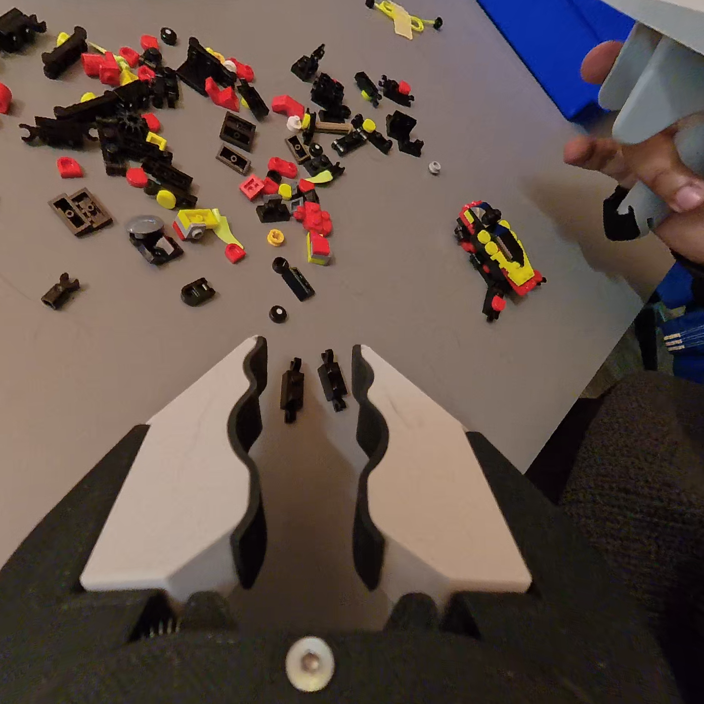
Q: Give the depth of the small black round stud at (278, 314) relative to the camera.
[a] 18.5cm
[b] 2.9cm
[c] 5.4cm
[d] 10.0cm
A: [a] 18.5cm
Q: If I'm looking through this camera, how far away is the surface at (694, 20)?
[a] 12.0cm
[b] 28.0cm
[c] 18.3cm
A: [c] 18.3cm
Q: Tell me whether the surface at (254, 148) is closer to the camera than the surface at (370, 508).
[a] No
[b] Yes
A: [a] No
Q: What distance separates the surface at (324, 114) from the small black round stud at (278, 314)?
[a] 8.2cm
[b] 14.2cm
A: [b] 14.2cm
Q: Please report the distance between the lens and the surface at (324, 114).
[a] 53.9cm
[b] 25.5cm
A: [b] 25.5cm
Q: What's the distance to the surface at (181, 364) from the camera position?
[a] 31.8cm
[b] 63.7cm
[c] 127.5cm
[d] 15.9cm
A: [d] 15.9cm
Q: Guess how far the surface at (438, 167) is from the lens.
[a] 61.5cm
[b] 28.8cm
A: [b] 28.8cm
